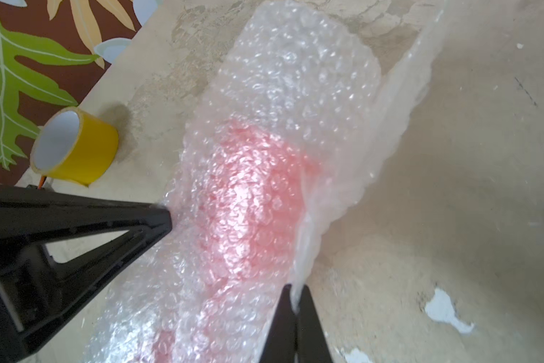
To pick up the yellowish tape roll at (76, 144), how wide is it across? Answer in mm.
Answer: 102 mm.
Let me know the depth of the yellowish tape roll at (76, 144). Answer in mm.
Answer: 297 mm.
